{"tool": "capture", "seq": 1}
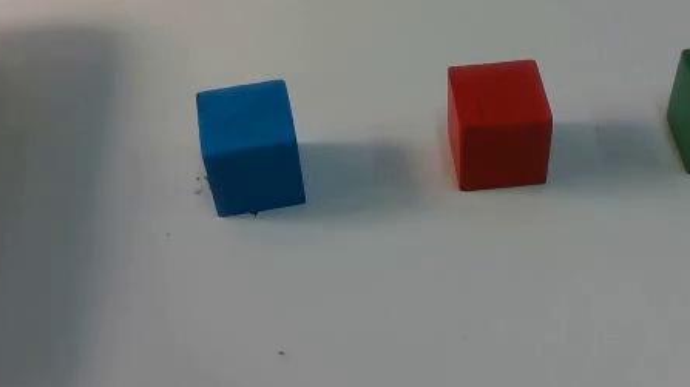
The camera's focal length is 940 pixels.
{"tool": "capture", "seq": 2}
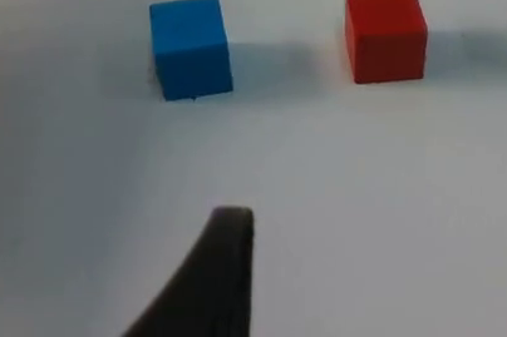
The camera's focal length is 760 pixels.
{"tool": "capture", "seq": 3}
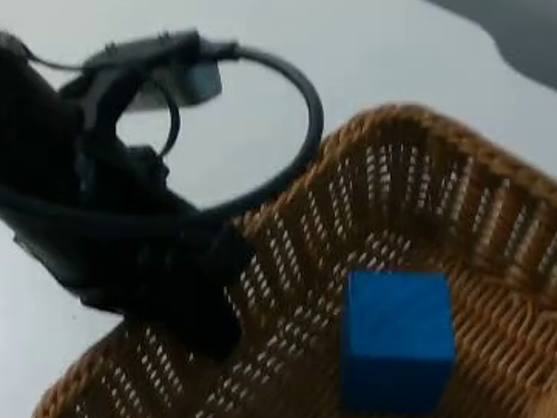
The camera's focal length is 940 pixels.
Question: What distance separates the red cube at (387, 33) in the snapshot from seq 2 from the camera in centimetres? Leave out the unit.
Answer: 50.7

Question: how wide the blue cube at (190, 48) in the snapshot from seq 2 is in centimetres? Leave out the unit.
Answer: 4.9

